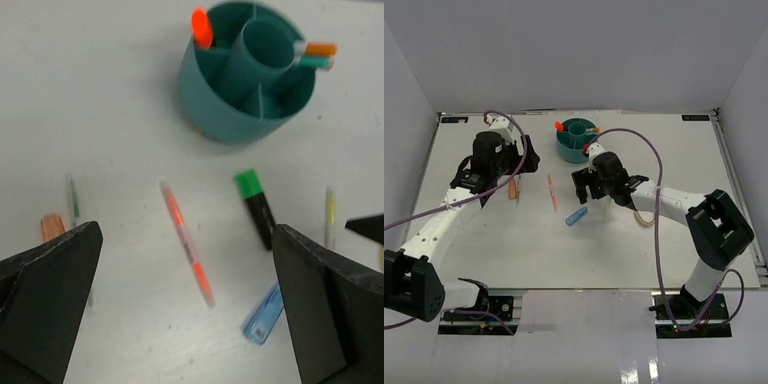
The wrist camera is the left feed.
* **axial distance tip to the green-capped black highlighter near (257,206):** 156 mm.
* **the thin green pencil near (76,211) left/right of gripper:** Left.
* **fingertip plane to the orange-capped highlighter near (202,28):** 234 mm.
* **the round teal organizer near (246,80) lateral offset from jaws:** 57 mm right.
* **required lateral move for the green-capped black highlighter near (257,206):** Right.
